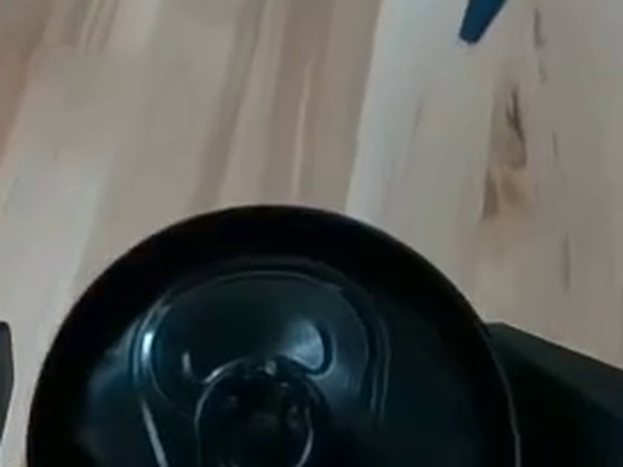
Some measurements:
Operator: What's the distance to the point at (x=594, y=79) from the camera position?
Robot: 28.0 cm
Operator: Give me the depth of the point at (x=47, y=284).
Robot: 25.3 cm
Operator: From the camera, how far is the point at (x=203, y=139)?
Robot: 27.4 cm
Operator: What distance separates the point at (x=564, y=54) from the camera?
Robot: 28.5 cm
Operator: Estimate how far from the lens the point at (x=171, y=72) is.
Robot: 28.6 cm
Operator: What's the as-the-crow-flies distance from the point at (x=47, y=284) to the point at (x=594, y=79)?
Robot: 20.5 cm
